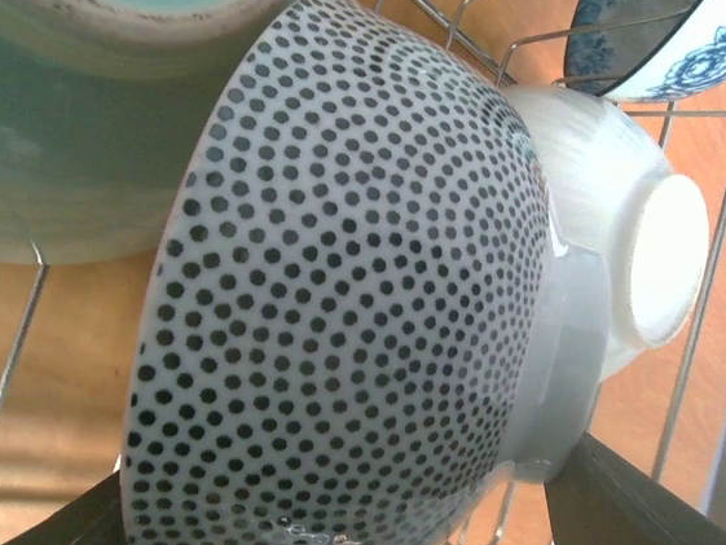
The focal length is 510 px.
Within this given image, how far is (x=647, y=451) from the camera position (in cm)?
39.5

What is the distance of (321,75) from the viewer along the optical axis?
0.067 meters

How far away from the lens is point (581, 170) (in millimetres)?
141

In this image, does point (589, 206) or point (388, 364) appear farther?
point (589, 206)

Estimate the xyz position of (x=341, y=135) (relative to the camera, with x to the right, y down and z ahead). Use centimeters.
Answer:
(-0.3, -1.7, 6.4)

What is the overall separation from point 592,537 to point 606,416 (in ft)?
0.986

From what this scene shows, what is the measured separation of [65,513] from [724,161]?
50.2 cm

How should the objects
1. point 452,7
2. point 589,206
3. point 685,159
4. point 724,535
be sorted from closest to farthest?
point 724,535, point 589,206, point 452,7, point 685,159

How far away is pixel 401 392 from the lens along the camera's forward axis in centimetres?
6.4

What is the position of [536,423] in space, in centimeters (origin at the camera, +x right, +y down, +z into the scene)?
(2.8, 2.5, 8.1)

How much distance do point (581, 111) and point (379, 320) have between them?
0.117 metres

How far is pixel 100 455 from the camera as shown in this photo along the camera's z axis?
0.486ft

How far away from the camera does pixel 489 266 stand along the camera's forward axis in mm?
70

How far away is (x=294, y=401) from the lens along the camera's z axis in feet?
0.198

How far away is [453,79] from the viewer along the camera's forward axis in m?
0.080

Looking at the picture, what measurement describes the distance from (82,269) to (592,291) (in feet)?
0.419

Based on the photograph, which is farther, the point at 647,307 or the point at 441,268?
the point at 647,307

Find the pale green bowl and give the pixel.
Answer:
[77, 128]
